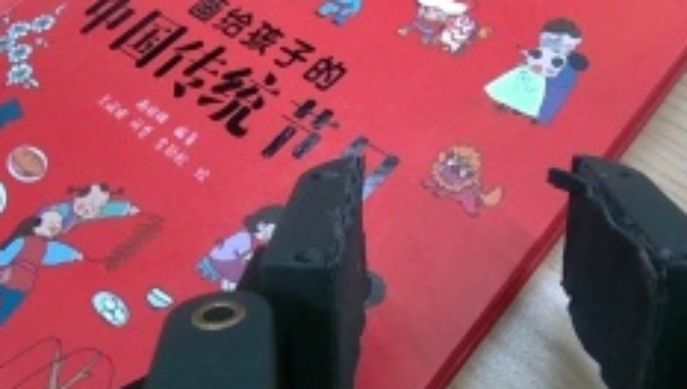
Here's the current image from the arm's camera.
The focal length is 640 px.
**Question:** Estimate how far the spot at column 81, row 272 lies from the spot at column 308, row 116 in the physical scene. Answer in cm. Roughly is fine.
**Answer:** 6

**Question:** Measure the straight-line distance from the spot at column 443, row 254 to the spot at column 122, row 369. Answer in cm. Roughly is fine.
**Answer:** 6

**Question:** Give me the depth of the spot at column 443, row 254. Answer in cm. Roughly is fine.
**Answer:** 12

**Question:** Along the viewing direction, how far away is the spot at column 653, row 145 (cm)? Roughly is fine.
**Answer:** 14

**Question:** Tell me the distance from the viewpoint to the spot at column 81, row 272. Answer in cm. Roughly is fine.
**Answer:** 14

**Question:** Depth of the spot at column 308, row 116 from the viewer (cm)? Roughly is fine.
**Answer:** 15

